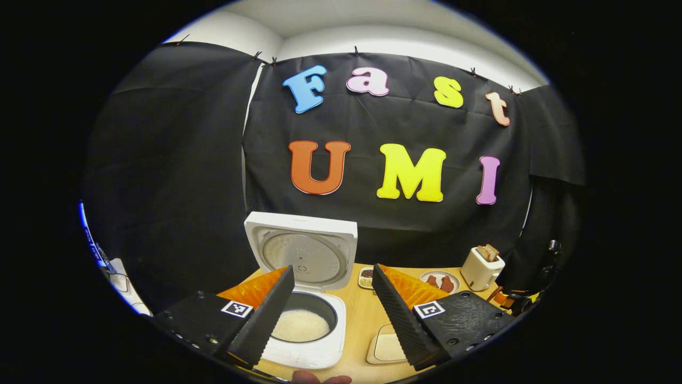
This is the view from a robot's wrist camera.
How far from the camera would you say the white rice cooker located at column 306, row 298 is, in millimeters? 346 millimeters
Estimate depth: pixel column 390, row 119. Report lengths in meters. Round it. 0.73 meters
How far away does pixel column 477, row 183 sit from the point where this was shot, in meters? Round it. 0.64 meters
